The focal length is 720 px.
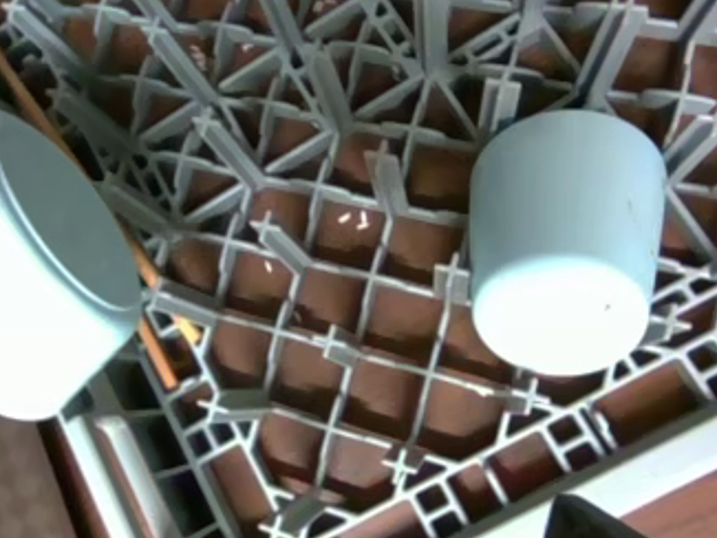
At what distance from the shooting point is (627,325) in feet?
0.85

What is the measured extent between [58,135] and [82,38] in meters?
0.07

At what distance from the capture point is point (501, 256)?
261 mm

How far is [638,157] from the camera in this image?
11.36 inches

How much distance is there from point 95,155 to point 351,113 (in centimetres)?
14.2

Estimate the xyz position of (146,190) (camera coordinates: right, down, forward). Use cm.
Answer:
(-11.6, -4.3, 38.0)

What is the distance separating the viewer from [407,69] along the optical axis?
37.1 centimetres

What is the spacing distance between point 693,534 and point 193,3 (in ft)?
1.20

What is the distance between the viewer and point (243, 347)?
368 mm

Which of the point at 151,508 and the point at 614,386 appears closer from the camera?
the point at 151,508

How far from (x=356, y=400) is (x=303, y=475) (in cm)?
4.6

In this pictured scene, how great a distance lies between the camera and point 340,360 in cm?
35.0

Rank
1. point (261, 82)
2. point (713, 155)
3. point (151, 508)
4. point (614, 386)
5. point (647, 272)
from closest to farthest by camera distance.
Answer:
point (647, 272), point (151, 508), point (614, 386), point (713, 155), point (261, 82)

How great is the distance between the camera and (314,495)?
0.34 metres

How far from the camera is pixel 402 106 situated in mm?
377

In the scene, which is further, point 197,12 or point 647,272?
point 197,12

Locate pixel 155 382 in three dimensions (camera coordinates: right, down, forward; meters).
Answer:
(-0.105, 0.059, 0.357)

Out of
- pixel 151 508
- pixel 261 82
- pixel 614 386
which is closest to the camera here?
pixel 151 508

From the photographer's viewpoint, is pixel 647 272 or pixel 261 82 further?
pixel 261 82

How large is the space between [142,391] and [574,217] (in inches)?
8.47

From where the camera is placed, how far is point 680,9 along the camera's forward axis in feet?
1.20

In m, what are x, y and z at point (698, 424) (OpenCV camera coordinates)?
(0.139, 0.065, 0.318)

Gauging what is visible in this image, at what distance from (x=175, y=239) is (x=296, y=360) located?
0.09 metres
